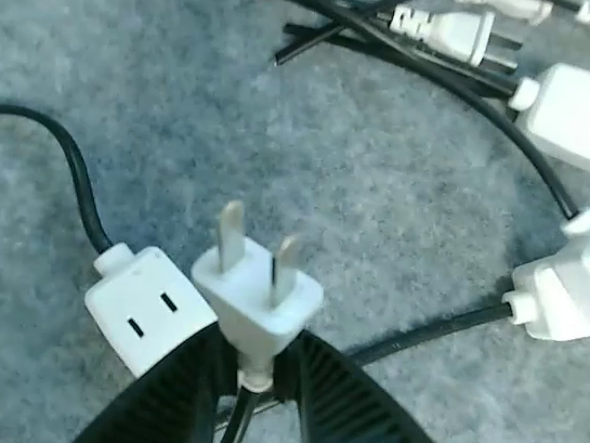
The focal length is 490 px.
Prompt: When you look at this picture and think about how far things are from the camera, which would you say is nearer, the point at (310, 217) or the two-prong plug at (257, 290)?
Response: The two-prong plug at (257, 290)

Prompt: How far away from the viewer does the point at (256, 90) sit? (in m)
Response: 0.208 meters

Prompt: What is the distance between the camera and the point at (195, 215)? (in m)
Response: 0.194 meters

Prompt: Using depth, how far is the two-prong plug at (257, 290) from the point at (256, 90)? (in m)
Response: 0.128 meters

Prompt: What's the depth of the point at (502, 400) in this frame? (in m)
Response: 0.194 meters

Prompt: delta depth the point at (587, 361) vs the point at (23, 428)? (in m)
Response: 0.030 meters

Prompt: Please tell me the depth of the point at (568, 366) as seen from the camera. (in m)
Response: 0.200 meters

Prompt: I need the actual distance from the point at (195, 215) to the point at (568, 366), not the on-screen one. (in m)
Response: 0.165 meters

